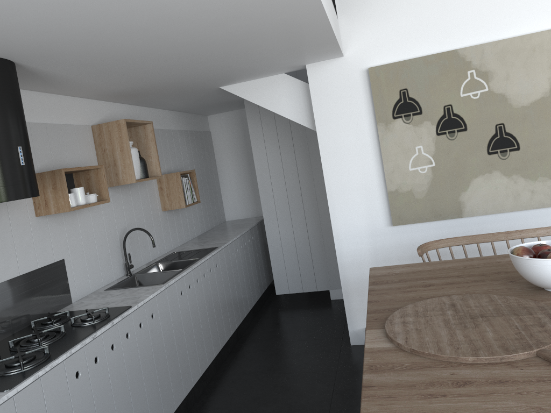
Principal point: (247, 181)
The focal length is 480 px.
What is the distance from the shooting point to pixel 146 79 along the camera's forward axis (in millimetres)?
3293

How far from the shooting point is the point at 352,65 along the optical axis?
3.67 metres

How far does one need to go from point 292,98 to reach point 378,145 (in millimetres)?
822

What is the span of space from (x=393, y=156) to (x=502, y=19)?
121cm

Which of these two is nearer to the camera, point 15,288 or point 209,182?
point 15,288

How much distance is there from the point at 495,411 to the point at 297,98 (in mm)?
3062

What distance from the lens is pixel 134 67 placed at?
289cm

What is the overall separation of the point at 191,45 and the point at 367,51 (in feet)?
5.30

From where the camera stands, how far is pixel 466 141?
11.3 feet

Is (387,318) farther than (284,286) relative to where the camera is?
No

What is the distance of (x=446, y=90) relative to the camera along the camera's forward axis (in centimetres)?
346

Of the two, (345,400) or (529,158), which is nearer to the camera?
(345,400)

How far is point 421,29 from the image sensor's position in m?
3.52

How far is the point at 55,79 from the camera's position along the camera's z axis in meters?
2.85

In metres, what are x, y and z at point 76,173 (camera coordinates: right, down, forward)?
(-1.19, -0.05, 3.30)

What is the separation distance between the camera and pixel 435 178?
353 cm

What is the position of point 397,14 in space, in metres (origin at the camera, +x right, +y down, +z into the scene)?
(1.12, -1.25, 3.56)

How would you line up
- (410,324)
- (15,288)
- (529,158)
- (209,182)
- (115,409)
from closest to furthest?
(410,324)
(115,409)
(15,288)
(529,158)
(209,182)

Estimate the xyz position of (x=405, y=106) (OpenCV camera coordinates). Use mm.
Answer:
(1170, -558, 3541)

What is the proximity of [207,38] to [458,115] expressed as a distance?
2.00 m

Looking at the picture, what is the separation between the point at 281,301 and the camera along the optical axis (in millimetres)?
5338

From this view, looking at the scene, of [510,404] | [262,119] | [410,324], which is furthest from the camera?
[262,119]

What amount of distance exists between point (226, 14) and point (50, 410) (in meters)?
1.89
